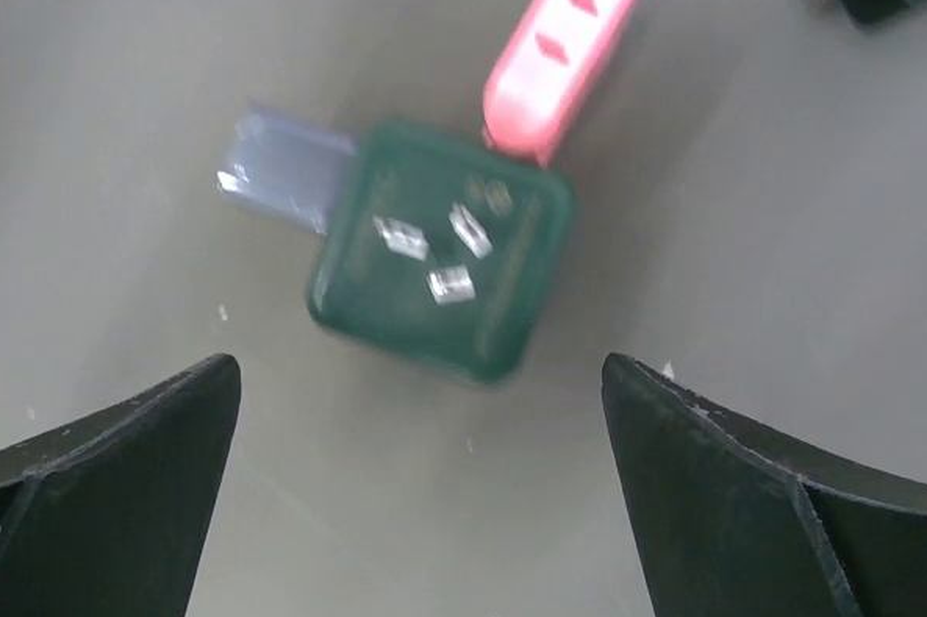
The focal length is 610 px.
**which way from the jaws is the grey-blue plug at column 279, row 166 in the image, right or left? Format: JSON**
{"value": "left"}

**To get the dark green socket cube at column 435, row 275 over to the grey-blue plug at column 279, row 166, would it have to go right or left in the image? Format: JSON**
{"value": "left"}

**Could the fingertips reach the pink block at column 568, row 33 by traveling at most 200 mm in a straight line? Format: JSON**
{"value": true}

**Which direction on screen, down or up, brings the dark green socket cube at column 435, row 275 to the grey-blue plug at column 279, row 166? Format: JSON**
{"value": "up"}

